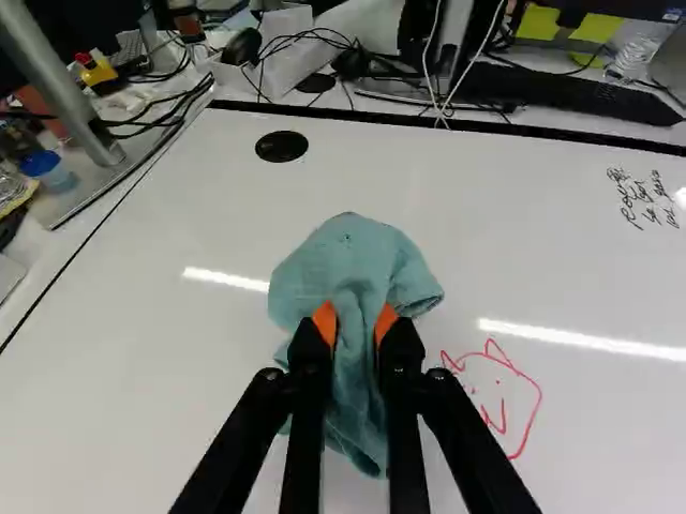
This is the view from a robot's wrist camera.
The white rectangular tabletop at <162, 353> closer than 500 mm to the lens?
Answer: yes
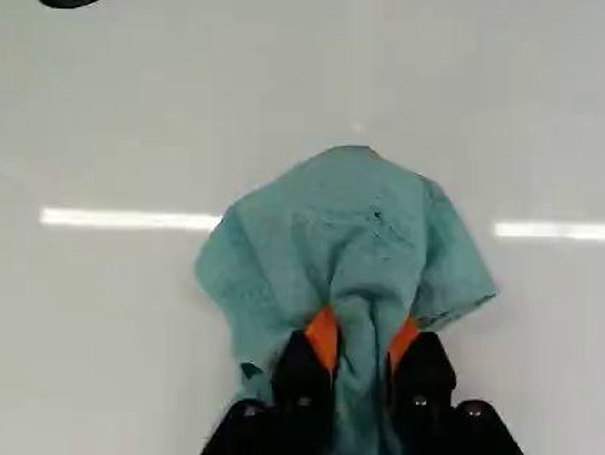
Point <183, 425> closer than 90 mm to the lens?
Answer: no
